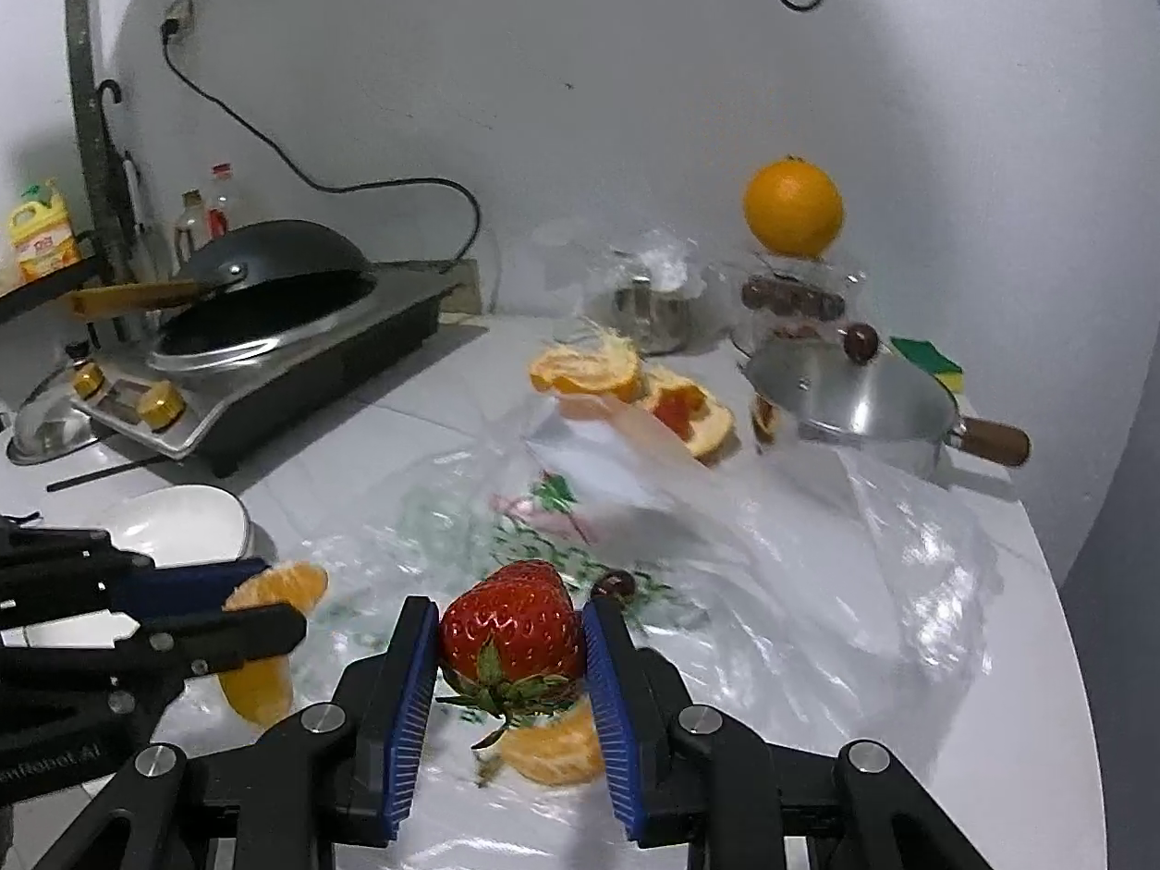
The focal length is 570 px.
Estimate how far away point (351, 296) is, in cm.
56.5
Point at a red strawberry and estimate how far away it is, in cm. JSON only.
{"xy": [514, 647], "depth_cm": 10.9}
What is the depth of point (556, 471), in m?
0.284
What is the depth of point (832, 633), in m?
0.202
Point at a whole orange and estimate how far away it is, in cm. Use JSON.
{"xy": [791, 201], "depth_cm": 40.4}
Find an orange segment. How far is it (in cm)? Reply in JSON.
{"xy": [257, 689], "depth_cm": 16.7}
